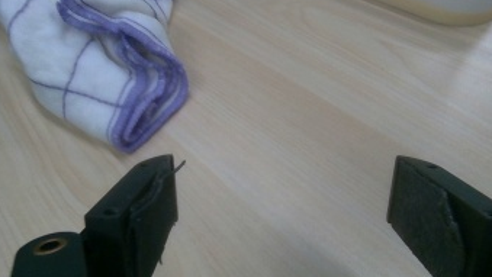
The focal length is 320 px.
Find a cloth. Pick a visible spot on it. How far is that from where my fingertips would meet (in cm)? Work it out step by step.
Where the fingertips would meet: at (278, 170), depth ≈ 11.2 cm
Cloth: at (83, 23), depth ≈ 18.6 cm
Ahead = object depth - fingertip depth = 18.6 - 11.2 = 7.4 cm
Right of the fingertips ≈ -11.0 cm
Down from the fingertips ≈ -8.3 cm
Total distance = √(ahead² + right² + down²) = √(7.4² + (-11.0)² + (-8.3)²) = 15.6 cm
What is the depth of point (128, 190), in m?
0.074
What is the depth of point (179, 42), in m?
0.238
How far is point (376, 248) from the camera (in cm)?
14.2
